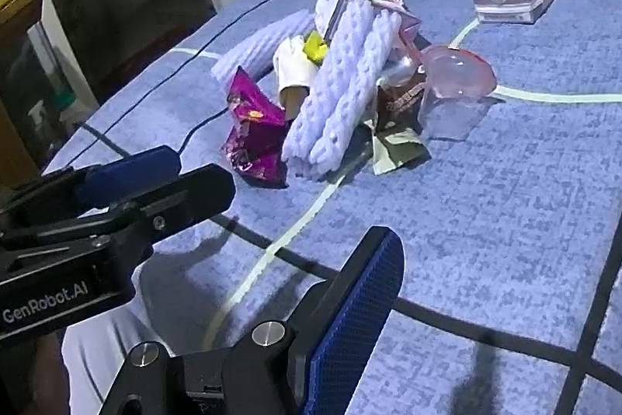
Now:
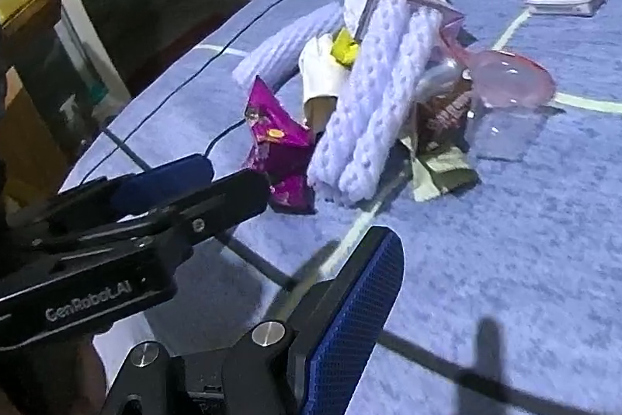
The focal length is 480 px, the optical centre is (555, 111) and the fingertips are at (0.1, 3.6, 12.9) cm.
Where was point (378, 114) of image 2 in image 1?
[344, 98]
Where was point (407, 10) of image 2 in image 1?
[371, 12]
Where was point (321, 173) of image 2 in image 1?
[294, 147]
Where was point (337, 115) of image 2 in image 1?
[310, 99]
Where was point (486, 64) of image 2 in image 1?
[437, 58]
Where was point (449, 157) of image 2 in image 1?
[404, 134]
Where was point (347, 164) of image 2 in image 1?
[317, 140]
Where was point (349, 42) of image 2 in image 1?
[319, 42]
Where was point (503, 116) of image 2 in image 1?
[451, 105]
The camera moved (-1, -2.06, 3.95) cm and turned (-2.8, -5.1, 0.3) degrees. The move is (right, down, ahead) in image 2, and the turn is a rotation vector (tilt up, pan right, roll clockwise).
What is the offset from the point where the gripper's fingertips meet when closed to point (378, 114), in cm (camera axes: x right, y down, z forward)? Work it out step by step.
Match in image 1: (344, 98)
Lens distortion: noticeable, but triangulation still works here
Corrected for the turn = (344, 98) rotated by (2.8, 5.1, -0.3) degrees = (393, 76)
Shift in y = 76 − 114 = -38 px
Pixels from centre = 76 − 111 = -35 px
Depth = (focal length × move down − pixels from centre × move ahead) ÷ shift = (480 × (-2.06) − (-35) × 3.95) ÷ (-38) = (-988.8 − (-138.25)) ÷ (-38) = -850.55 ÷ (-38) = 22.4 cm
Right of the camera ≈ -8.7 cm
Down from the camera ≈ 0.2 cm
From the fingertips = (right, down, depth) − fingertips = (-8.7, 0.2, 22.4) − (0.1, 3.6, 12.9) = (-8.8, -3.4, 9.5) cm
Between the fingers? no
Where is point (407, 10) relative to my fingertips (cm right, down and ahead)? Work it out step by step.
Match in image 1: (371, 12)
Lens distortion: too large to triangulate
Depth by eye ≈ 23.8 cm
Right of the camera ≈ -7.7 cm
Down from the camera ≈ -5.2 cm
From the fingertips = (right, down, depth) − fingertips = (-7.7, -5.2, 23.8) − (0.1, 3.6, 12.9) = (-7.8, -8.8, 10.9) cm
Between the fingers? no
